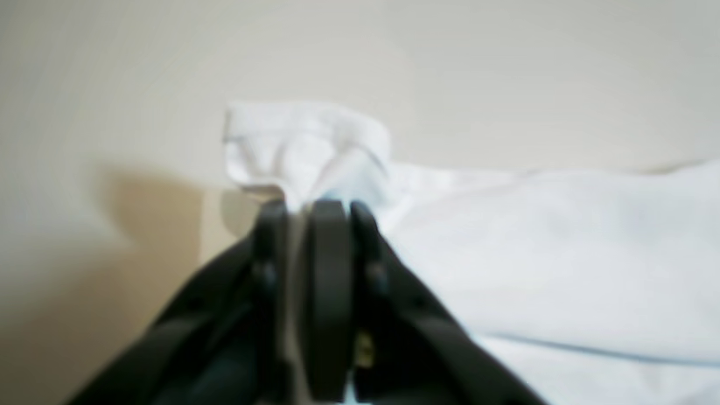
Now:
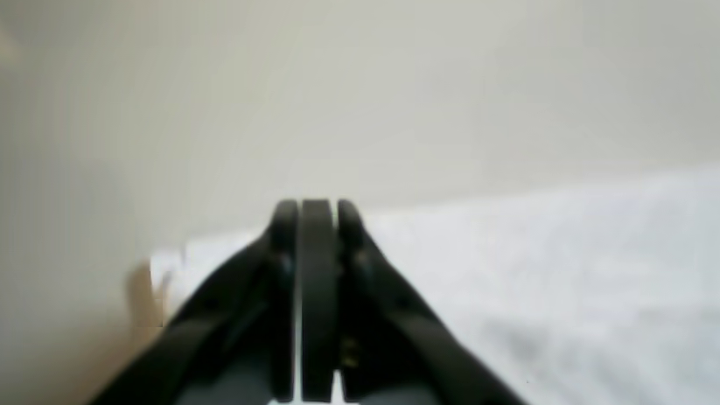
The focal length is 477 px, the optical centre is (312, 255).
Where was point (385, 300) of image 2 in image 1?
on the gripper
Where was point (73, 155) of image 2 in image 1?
[16, 186]
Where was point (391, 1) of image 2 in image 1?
out of view
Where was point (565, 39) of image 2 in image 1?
[689, 93]
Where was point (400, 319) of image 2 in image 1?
on the gripper
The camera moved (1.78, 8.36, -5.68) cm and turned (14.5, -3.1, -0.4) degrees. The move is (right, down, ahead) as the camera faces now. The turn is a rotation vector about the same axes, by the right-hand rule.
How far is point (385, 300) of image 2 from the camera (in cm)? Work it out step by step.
In image 1: it moves with the camera, so can't triangulate
Depth ≈ 8.8 cm
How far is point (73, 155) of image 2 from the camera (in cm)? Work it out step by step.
In image 1: (16, 186)
Lens distortion: small
With the camera's turn undone = (16, 186) rotated by (-14.5, 3.1, 0.4) degrees = (52, 306)
Shift in y = 306 - 155 = 151 px
Pixels from centre = 306 - 255 = 51 px
Depth = (focal length * move down - pixels from centre * move ahead) / shift = (477 * 8.36 - 51 * (-5.68)) / 151 = (3987.72 - (-289.68)) / 151 = 4277.4 / 151 = 28.3 cm
